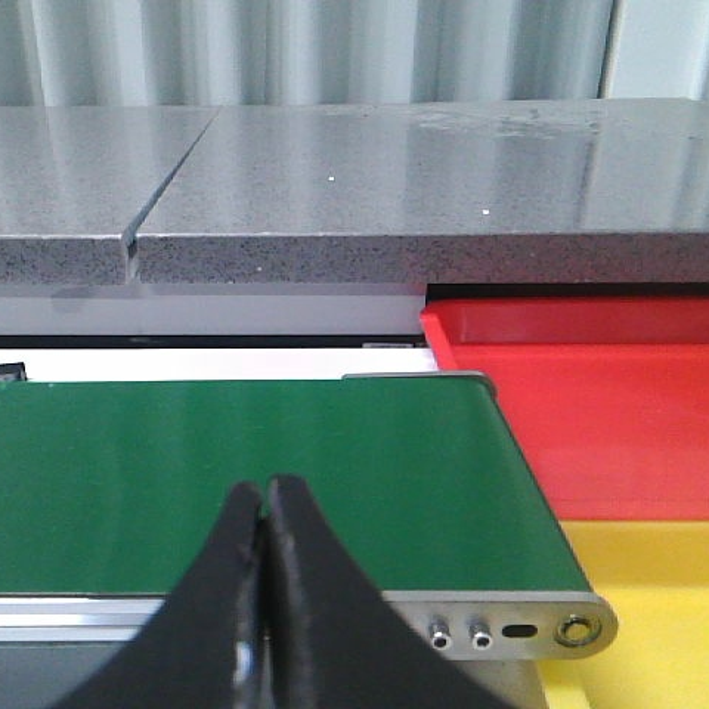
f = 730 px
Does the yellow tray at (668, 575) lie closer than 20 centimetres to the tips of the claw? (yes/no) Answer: No.
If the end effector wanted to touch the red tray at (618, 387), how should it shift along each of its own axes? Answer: Right 23.6 centimetres, down 13.5 centimetres and forward 35.7 centimetres.
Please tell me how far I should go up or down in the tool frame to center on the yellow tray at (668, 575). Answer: Down 14.7 centimetres.
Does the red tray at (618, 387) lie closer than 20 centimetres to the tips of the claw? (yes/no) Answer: No.
